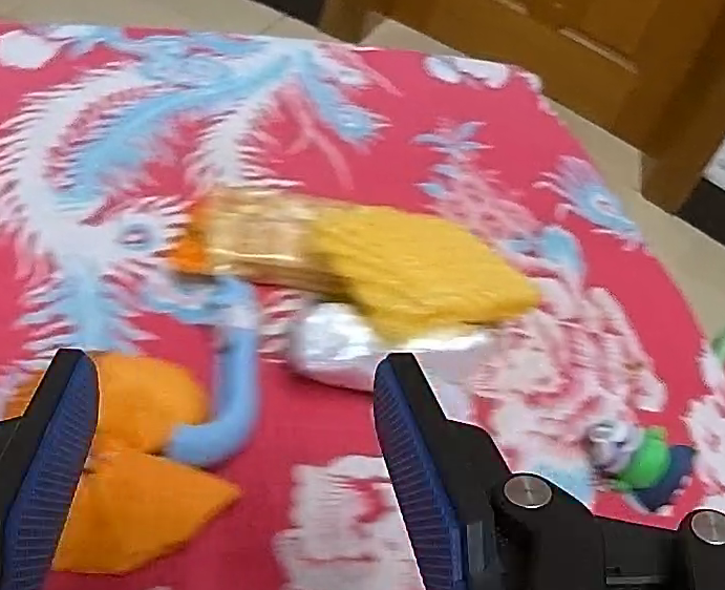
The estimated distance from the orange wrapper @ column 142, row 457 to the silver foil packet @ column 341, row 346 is 73 millimeters.
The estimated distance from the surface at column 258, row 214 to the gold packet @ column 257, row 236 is 12 millimeters.
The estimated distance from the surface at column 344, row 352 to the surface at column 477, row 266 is 66 millimeters.
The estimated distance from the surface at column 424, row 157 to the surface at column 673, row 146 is 1285 millimeters.
